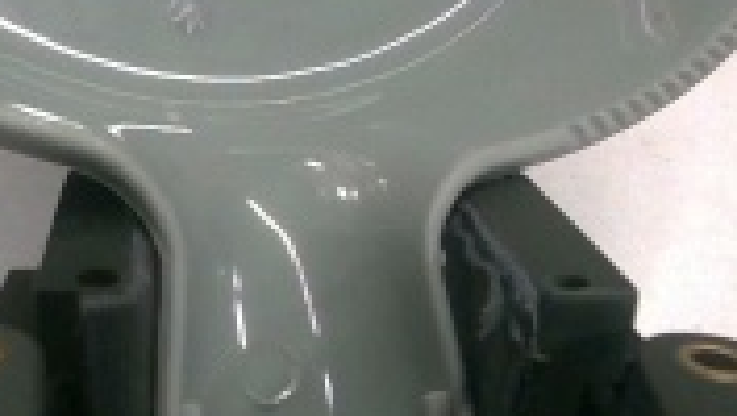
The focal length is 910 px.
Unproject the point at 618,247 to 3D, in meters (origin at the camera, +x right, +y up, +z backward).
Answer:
(0.057, -0.010, -0.222)

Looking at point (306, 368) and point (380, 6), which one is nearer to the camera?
point (306, 368)

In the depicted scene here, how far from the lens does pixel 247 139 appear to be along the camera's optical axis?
104 millimetres

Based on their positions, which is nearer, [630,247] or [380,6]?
[380,6]

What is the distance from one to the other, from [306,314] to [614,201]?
0.505 feet

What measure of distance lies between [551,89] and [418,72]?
0.057 feet

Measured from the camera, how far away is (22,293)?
85 mm

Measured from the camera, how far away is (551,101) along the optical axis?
0.112 m

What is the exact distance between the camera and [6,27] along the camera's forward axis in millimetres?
105

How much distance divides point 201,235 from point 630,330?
4.2 centimetres

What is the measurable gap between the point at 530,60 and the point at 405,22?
0.058ft

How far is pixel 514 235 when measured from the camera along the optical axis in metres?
0.092

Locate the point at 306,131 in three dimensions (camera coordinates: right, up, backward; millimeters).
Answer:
(-8, 9, -108)

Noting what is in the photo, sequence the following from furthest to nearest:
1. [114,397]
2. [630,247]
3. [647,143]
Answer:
[647,143] > [630,247] > [114,397]

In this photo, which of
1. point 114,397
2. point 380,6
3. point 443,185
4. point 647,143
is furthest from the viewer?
point 647,143

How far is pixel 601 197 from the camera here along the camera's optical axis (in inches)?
9.09

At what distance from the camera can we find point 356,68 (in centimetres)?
12.1

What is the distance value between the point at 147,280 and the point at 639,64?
2.63 inches

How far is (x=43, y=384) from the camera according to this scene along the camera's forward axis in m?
0.070

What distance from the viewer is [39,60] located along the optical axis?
0.106m

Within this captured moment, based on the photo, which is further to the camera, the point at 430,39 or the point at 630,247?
the point at 630,247

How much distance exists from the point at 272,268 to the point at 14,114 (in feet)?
0.098

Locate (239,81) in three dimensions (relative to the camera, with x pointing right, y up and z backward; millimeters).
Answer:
(-16, 16, -115)
